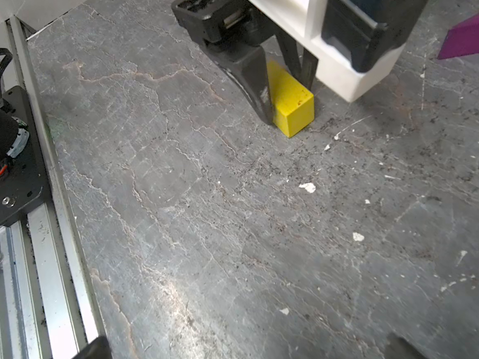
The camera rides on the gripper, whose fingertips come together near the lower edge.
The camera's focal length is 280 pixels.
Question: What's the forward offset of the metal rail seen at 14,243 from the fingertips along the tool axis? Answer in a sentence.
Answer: Moving straight along its axis, the tool tip reaches the level of the metal rail seen at 14,243 after 15.4cm.

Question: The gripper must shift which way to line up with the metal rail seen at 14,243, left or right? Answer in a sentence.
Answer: With the gripper as reference, the metal rail seen at 14,243 sits to the left.

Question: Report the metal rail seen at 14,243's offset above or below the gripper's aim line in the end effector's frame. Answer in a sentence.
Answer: The up/down move of the end effector in its own frame that lines it up with the metal rail seen at 14,243 is 7.4cm down.

